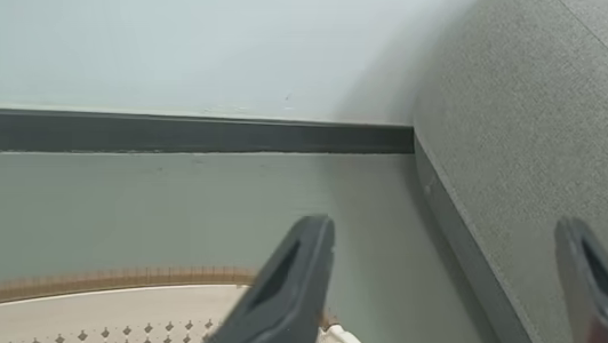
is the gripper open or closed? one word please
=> open
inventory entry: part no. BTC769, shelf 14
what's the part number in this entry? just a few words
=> BTC769
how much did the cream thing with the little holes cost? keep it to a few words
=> can't tell from the photo
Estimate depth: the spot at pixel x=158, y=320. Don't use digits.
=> sixteen inches
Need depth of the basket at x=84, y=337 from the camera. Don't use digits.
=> fifteen inches
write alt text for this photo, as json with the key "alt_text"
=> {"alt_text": "view past two dark gripper fingers toward a pale wall with a dark strip along its base, a speckled grey panel on the right and a cream perforated object at the lower left"}
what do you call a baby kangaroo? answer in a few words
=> a joey
